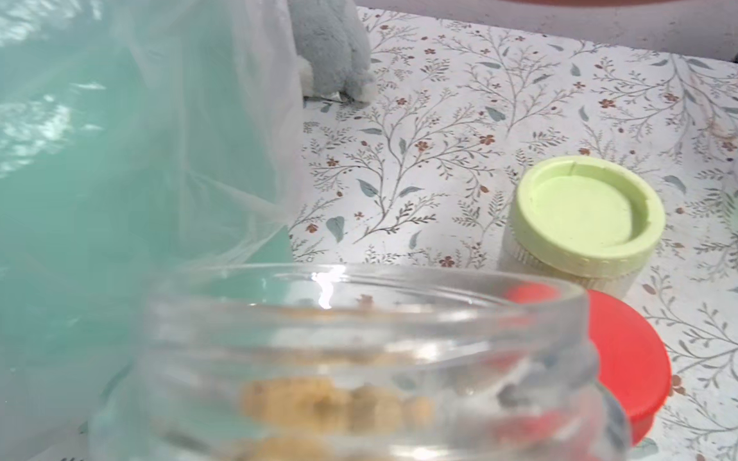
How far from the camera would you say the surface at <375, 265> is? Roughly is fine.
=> 388 mm
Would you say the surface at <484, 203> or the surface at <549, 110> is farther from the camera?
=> the surface at <549, 110>
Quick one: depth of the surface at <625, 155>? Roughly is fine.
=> 460 mm
